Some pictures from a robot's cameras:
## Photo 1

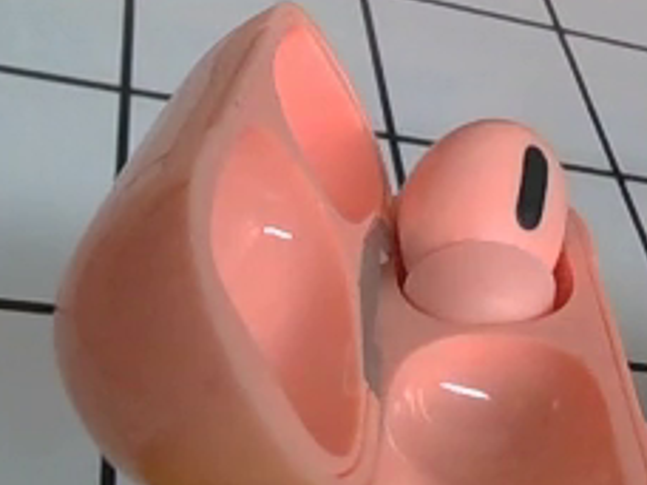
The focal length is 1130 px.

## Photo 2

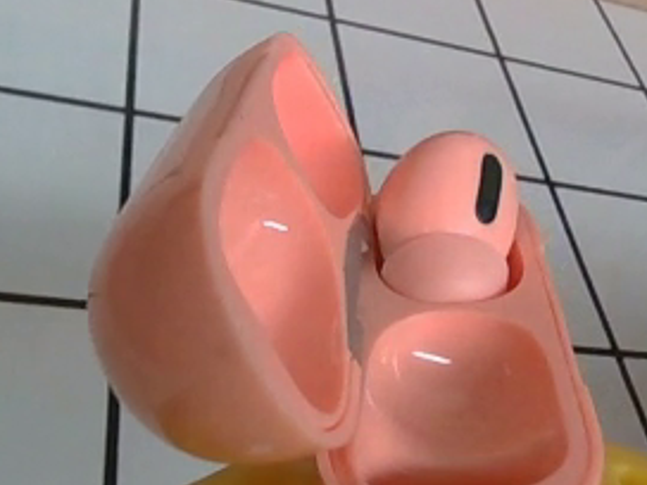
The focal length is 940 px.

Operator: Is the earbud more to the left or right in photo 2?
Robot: right
